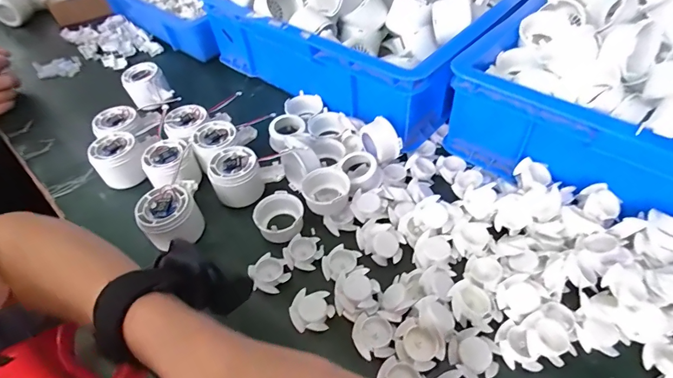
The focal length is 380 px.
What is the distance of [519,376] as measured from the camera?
12.45 inches

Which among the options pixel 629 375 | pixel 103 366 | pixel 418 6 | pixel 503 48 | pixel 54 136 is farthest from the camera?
pixel 103 366

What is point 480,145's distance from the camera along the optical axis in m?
0.452

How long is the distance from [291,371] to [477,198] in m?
0.282

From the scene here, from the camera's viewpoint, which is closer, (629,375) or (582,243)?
(629,375)

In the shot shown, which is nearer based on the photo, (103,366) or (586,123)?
(586,123)

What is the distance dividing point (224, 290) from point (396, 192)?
0.225 m

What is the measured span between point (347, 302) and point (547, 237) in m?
0.210

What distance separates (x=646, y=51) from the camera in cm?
35.8

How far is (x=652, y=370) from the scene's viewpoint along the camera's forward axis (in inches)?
12.03

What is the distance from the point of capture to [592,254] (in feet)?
1.139

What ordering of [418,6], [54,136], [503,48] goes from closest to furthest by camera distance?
[503,48] < [418,6] < [54,136]

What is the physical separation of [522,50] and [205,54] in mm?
530

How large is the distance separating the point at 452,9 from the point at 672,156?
306mm

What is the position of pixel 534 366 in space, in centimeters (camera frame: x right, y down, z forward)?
(16.5, 14.8, 31.7)

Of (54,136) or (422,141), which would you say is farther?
(54,136)

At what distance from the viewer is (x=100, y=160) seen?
453mm

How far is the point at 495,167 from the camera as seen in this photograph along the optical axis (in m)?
0.448

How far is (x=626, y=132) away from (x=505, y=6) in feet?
0.827

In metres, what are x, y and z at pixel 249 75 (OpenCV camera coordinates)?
(-0.144, -0.187, 0.629)

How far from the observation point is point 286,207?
1.446 ft

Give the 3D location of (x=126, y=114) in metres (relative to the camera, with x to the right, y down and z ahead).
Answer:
(-0.281, -0.100, 0.509)

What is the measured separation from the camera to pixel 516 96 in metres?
0.381
